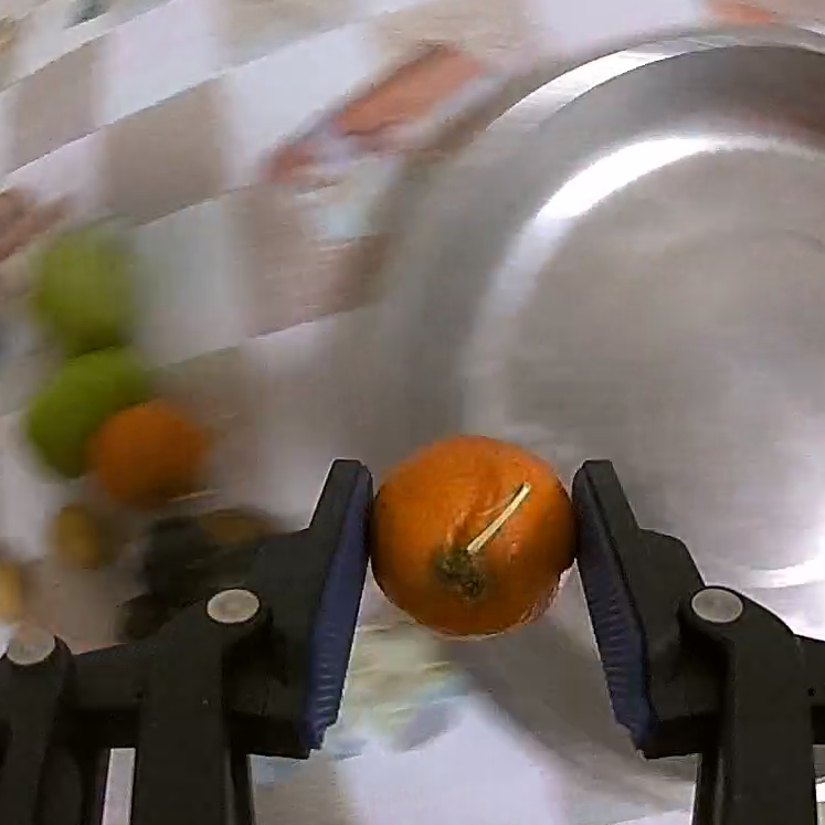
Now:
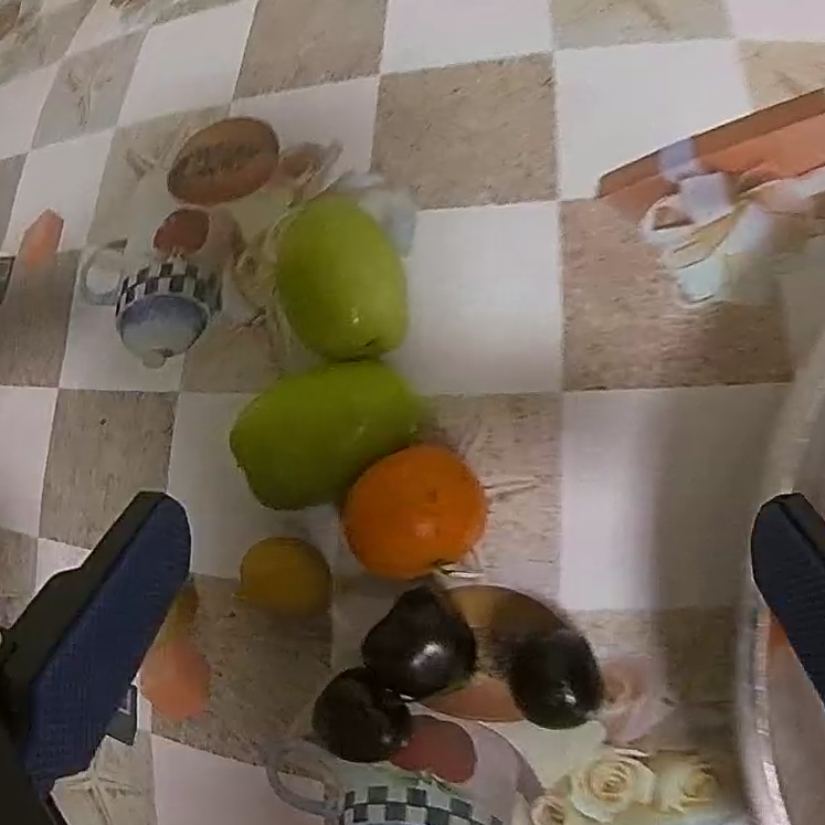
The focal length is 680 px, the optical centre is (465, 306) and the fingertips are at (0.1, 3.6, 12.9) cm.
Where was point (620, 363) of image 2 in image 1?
[290, 306]
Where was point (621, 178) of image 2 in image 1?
[277, 159]
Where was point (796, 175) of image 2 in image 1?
[421, 116]
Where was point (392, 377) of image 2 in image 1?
[129, 359]
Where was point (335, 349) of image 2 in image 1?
[77, 345]
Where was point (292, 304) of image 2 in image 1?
[52, 324]
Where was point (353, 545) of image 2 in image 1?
[113, 496]
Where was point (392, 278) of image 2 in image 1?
[108, 282]
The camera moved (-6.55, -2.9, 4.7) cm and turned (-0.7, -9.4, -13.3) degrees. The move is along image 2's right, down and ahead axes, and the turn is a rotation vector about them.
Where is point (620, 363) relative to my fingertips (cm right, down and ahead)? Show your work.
In image 1: (290, 306)
Lens distortion: small
Corrected for the turn = (290, 306) rotated by (0.7, 9.4, 13.3) degrees = (410, 271)
Shift in x = 410 - 620 = -210 px
Pixels from centre = 410 - 465 = -55 px
Depth = (focal length * move right - pixels from centre * move ahead) / shift = (680 * (-6.55) - (-55) * 4.7) / (-210) = (-4454 - (-258.5)) / (-210) = -4195.5 / (-210) = 20.0 cm
Right of the camera = (x - centre x) * depth / focal length = (620 - 465) * 20.0 / 680 = 4.6 cm
Down from the camera = (y - centre y) * depth / focal length = (363 - 306) * 20.0 / 680 = 1.7 cm
From the fingertips = (right, down, depth) - fingertips = (4.6, 1.7, 20.0) - (0.1, 3.6, 12.9) = (4.5, -1.9, 7.1) cm
Between the fingers? no
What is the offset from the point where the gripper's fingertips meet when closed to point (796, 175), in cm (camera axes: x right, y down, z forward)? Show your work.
In image 1: (421, 116)
Lens distortion: too large to triangulate
Estimated depth: about 19.6 cm
Right of the camera: about 10.6 cm
Down from the camera: about -4.2 cm
From the fingertips = (right, down, depth) - fingertips = (10.6, -4.2, 19.6) - (0.1, 3.6, 12.9) = (10.5, -7.8, 6.7) cm
Between the fingers? no
